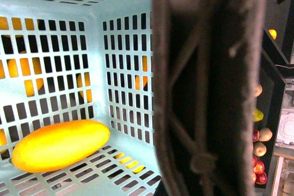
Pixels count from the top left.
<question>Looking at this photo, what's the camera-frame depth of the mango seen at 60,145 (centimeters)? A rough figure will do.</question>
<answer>~26 centimeters</answer>
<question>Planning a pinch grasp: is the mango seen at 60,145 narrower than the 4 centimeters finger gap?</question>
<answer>nope</answer>
